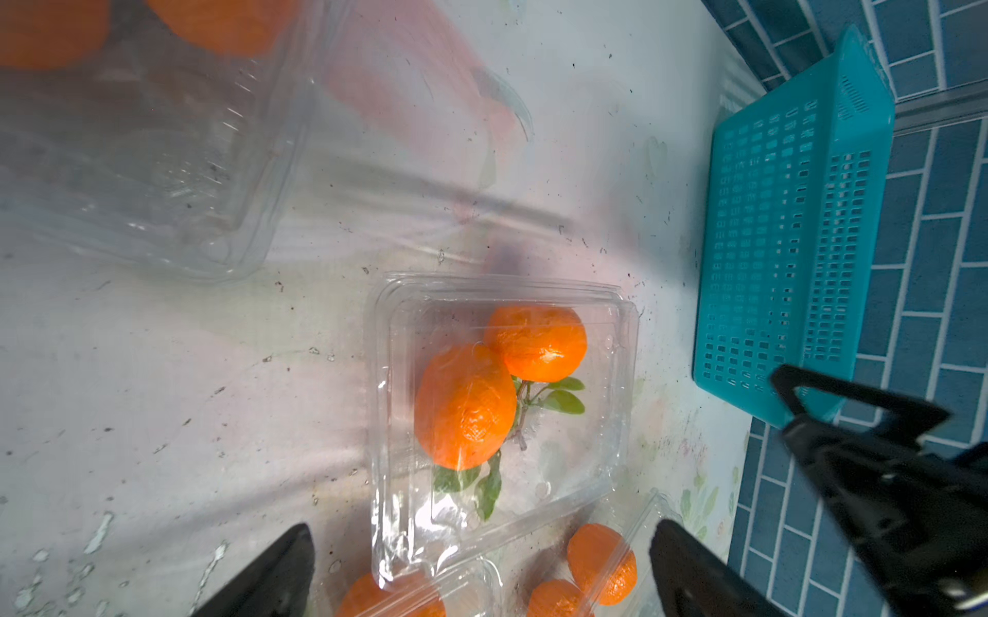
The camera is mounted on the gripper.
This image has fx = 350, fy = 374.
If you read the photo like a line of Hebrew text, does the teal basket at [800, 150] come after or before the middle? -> Before.
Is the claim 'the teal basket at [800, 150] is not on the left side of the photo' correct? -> Yes.
